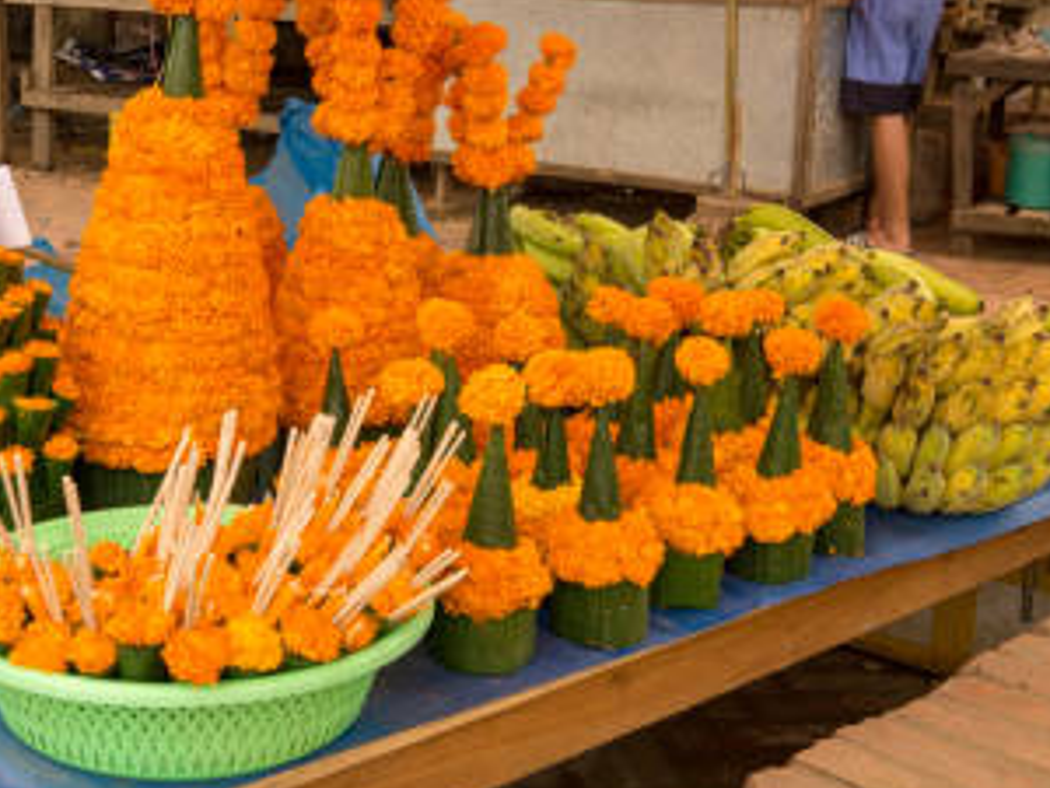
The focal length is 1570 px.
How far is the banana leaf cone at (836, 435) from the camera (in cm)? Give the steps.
Endpoints: (832, 341), (849, 557)
Physical span: about 28.6 cm
Span in the image = sqrt((849 - 832)^2 + (557 - 341)^2) = 217 px
Depth = focal length * physical span / span in the image = 1570 * 28.6 / 217 = 206.9 cm
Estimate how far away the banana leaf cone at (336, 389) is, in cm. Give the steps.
Endpoints: (339, 350), (335, 430)
Physical span: about 9.4 cm
Span in the image = sqrt((339 - 335)^2 + (430 - 350)^2) = 80 px
Depth = focal length * physical span / span in the image = 1570 * 9.4 / 80 = 184.5 cm
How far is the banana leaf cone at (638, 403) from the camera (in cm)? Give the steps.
Endpoints: (642, 345), (635, 460)
Physical span: about 14.3 cm
Span in the image = sqrt((642 - 635)^2 + (460 - 345)^2) = 115 px
Depth = focal length * physical span / span in the image = 1570 * 14.3 / 115 = 195.2 cm
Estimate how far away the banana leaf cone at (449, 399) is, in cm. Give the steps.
Endpoints: (433, 353), (427, 453)
Physical span: about 11.8 cm
Span in the image = sqrt((433 - 427)^2 + (453 - 353)^2) = 100 px
Depth = focal length * physical span / span in the image = 1570 * 11.8 / 100 = 185.3 cm
